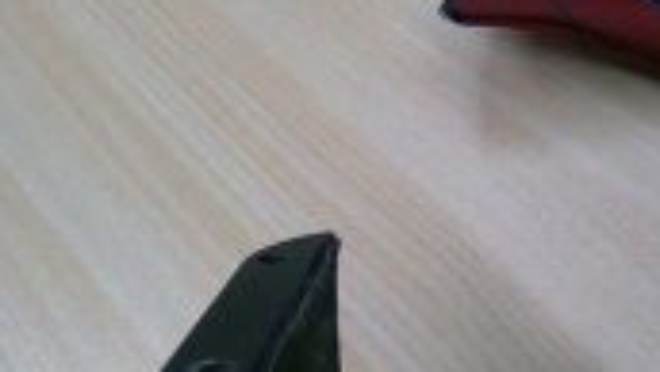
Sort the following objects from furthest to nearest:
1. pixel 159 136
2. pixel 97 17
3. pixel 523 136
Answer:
pixel 97 17
pixel 159 136
pixel 523 136

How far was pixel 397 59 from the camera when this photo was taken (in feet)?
0.583

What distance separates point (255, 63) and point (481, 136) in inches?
2.18

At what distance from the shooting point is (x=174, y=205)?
17.8 cm

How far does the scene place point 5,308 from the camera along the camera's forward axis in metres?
0.179

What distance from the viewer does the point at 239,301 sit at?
0.276ft

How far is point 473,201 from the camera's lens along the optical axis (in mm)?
157

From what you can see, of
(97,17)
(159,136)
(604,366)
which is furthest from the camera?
(97,17)

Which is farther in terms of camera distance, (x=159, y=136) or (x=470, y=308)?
(x=159, y=136)

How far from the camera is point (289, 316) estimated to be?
0.266 feet

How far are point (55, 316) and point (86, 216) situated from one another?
0.022 meters

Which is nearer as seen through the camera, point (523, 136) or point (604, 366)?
point (604, 366)

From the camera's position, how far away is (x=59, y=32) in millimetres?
212

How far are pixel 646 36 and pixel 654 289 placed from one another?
0.046 metres

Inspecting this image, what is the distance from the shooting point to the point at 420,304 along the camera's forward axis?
0.151 meters

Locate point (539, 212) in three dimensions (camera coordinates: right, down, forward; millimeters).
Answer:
(39, 5, 151)

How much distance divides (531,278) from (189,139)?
0.080 m

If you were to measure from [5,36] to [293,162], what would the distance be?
3.43 inches

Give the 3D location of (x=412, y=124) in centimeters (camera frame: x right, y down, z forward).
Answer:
(1.7, -1.2, 16.9)

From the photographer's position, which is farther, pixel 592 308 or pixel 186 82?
pixel 186 82

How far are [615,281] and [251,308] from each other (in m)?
0.082

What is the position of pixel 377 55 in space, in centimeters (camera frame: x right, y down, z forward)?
(1.1, -2.8, 18.0)

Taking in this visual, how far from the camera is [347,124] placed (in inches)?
6.85
